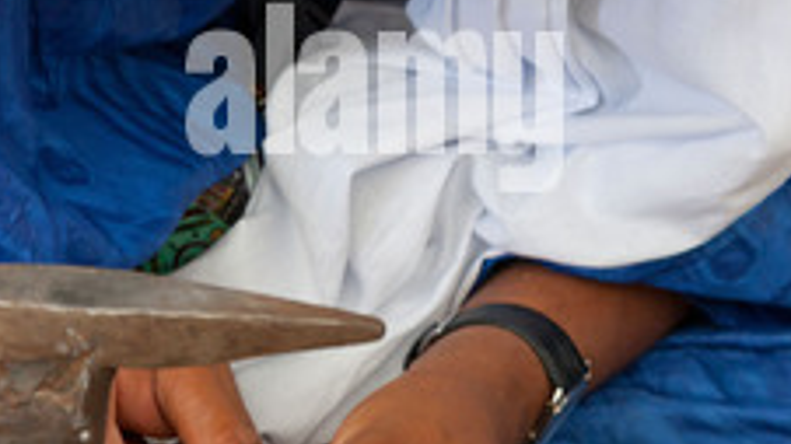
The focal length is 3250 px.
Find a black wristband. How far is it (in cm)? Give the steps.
Location: (537, 340)
Edges: (453, 316), (582, 393)
Apparent size = sqrt((582 - 453)**2 + (393 - 316)**2) = 150 px
Physical size ~ 6.2 cm
Distance = focal length * physical size / apparent size = 3250 * 6.2 / 150 = 134.3 cm
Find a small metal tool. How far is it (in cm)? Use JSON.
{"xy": [43, 386], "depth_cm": 99.2}
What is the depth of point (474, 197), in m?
1.371
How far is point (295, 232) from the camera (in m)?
1.356
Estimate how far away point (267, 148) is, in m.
1.374
